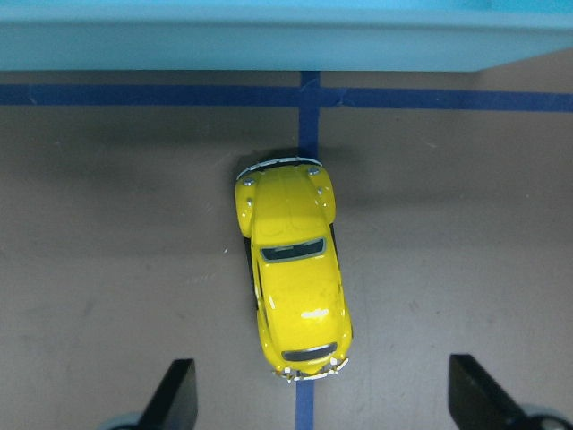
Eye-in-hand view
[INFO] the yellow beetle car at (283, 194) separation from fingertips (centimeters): 8
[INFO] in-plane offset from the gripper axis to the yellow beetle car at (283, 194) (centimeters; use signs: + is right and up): [-1, 6]
